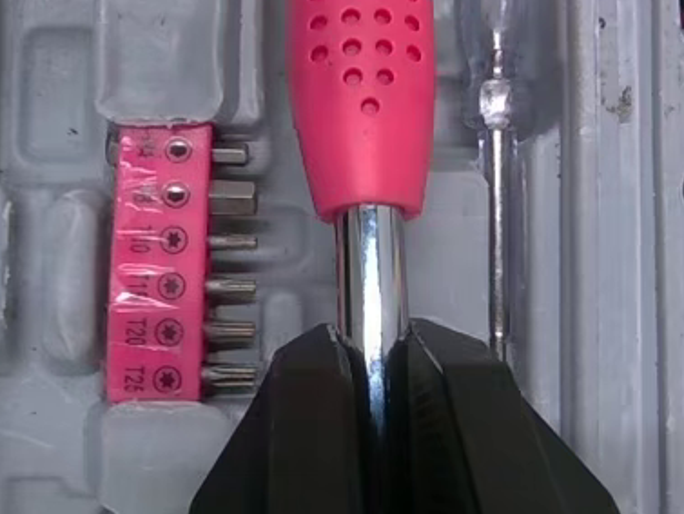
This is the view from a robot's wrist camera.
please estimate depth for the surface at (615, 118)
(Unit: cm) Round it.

Roughly 12 centimeters.

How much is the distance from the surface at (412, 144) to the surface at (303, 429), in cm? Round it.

Roughly 5 centimeters.

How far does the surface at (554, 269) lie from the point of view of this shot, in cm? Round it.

Roughly 12 centimeters.

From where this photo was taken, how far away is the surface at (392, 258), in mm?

Roughly 99 millimeters.

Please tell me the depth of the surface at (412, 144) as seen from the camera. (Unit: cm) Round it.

Roughly 10 centimeters.

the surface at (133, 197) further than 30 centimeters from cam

No.

